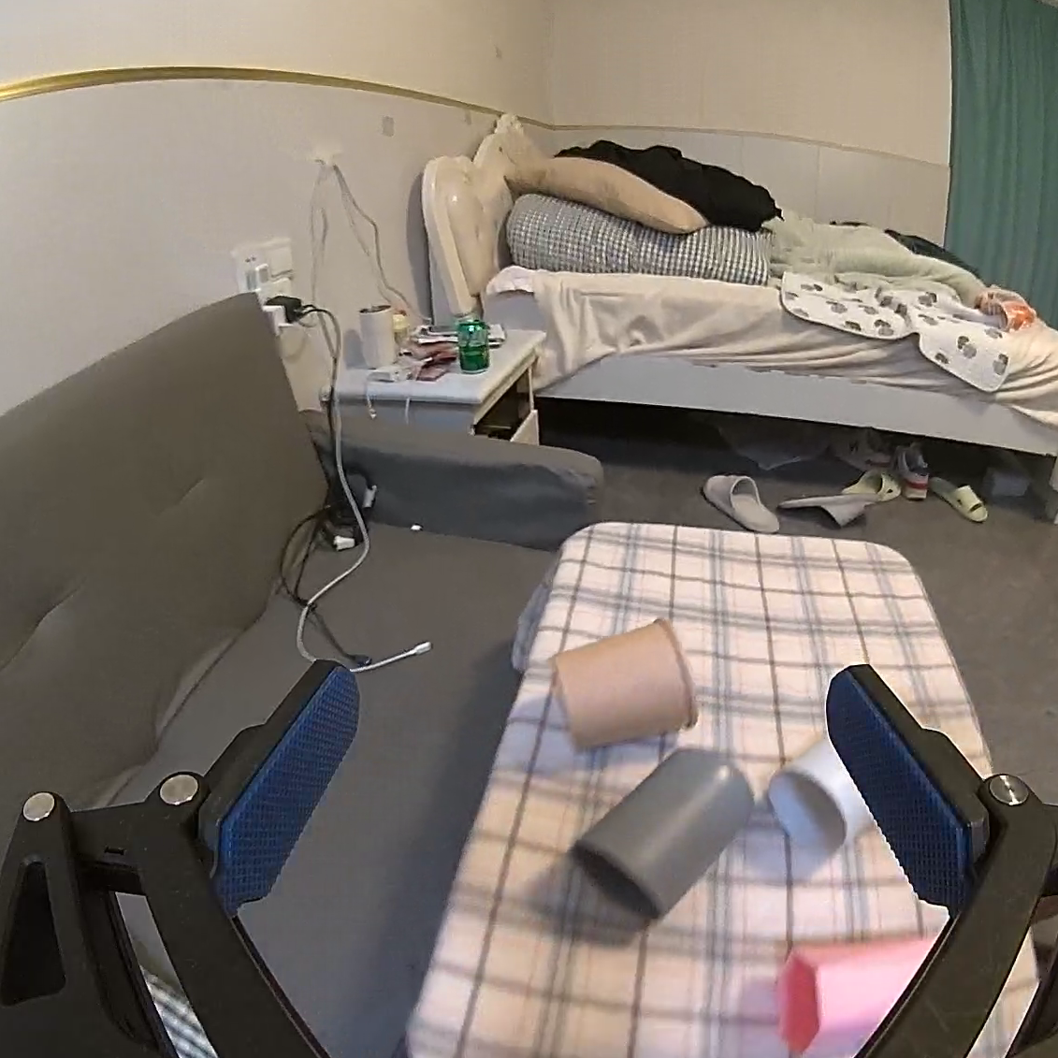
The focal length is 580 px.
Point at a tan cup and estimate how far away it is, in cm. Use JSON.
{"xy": [630, 684], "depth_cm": 37.2}
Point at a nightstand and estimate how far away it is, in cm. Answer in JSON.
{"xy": [469, 398], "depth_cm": 111.9}
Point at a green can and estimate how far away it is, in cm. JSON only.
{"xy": [473, 351], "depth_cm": 117.9}
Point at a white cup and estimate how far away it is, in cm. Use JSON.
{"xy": [817, 803], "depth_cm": 32.0}
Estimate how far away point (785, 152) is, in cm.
238.1
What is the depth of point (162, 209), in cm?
63.7
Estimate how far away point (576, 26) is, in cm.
219.2
